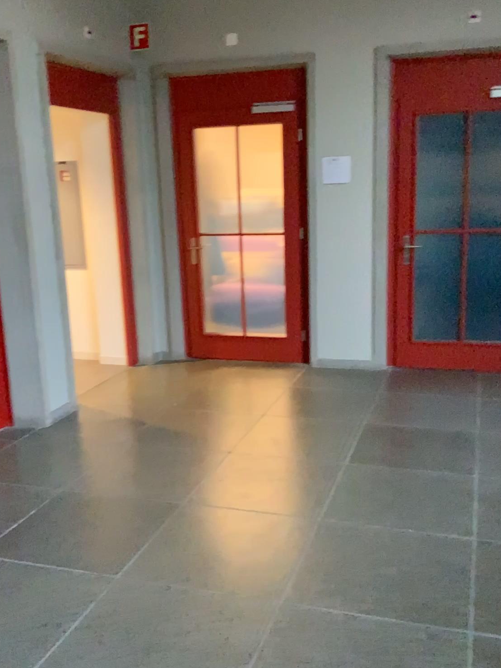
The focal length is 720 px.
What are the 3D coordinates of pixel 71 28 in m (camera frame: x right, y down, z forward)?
(-1.22, -2.09, 4.88)

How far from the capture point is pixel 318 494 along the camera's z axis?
3.57 metres

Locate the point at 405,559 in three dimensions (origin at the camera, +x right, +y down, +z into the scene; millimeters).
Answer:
(643, 930, 2959)

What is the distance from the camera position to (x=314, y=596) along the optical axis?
2723 millimetres

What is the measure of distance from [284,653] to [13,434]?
9.02 ft

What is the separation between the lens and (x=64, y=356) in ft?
16.0

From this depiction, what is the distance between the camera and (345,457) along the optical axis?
402cm

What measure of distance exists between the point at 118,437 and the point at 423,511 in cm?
195

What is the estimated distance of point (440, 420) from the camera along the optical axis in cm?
455

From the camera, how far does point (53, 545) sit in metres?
3.17

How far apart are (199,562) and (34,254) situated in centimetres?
241

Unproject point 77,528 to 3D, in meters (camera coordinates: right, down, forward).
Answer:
(-0.79, 0.90, 3.31)

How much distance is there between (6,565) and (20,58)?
2.94 m

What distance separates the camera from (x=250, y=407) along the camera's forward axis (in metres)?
4.92

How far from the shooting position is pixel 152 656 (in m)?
2.41

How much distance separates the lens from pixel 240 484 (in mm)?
3714
